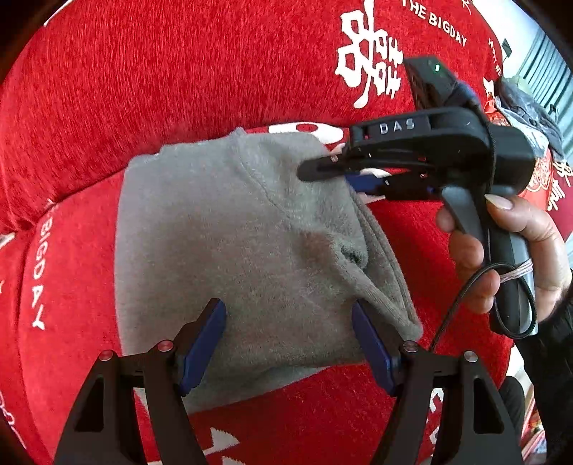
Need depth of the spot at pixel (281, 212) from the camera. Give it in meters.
0.167 meters or so.
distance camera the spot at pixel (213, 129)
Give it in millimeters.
Roughly 245 millimeters from the viewpoint.
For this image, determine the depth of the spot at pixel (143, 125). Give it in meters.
0.188 meters.
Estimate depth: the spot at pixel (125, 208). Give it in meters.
0.172 meters, roughly.
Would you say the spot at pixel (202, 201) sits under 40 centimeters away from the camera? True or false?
true
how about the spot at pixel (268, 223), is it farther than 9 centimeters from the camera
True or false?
true
